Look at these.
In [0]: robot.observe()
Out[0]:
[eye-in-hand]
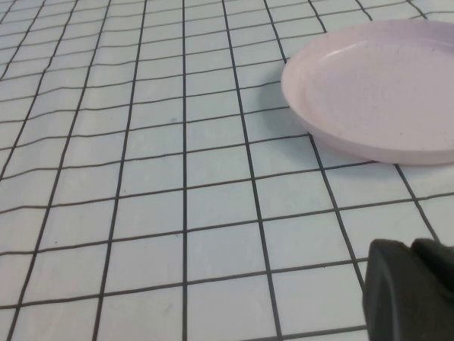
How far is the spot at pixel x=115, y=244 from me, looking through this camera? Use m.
roughly 0.295m
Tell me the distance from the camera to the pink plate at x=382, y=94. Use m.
roughly 0.367m
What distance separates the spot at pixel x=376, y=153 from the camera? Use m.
roughly 0.302m
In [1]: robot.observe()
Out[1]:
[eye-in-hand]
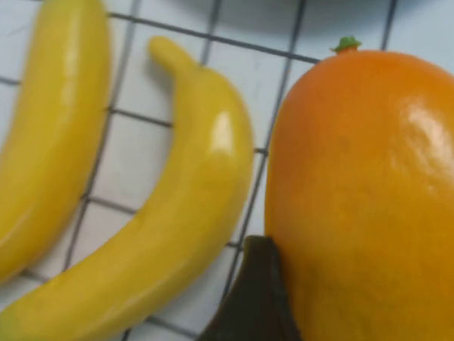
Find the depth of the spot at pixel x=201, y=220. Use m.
roughly 0.174m
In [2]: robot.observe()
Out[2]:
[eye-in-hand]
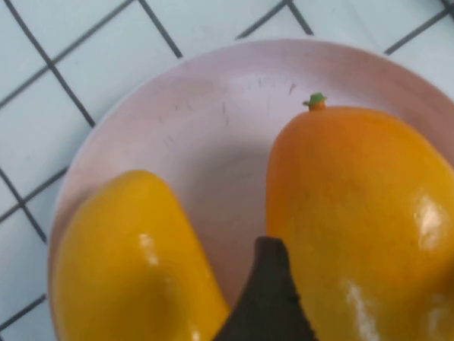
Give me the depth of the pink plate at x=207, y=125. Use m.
roughly 0.193m
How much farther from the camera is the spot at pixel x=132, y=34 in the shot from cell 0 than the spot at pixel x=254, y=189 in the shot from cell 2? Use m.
0.328m
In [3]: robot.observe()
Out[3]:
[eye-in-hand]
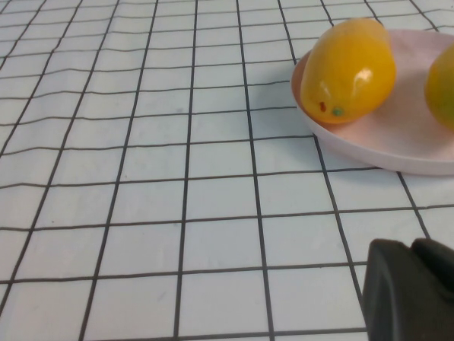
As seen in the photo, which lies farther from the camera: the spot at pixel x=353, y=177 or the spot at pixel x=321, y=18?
the spot at pixel x=321, y=18
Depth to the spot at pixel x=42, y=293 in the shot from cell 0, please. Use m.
roughly 0.275m
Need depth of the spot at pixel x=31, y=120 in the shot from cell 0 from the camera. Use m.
roughly 0.417m
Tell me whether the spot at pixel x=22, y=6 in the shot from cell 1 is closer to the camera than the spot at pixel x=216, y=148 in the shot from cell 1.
no
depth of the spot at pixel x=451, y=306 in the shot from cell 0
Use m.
roughly 0.080m
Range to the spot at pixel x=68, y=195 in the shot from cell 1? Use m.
roughly 0.204m
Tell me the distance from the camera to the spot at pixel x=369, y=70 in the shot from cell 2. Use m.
roughly 0.175m
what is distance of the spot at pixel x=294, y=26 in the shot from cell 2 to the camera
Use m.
roughly 0.189m
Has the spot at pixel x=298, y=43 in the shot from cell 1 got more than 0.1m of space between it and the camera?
yes
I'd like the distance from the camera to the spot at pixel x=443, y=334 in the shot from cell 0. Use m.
roughly 0.070m
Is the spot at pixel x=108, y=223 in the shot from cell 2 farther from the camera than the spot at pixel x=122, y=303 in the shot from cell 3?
no
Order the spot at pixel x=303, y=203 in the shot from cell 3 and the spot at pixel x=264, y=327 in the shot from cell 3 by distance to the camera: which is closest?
the spot at pixel x=264, y=327 in the shot from cell 3
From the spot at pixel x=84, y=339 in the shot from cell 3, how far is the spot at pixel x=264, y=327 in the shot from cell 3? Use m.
roughly 0.093m
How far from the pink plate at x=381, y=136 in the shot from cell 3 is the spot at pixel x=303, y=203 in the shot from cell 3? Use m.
roughly 0.088m
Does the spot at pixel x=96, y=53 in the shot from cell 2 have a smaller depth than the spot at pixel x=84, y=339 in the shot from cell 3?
yes
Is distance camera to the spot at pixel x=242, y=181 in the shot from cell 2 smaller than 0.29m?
yes
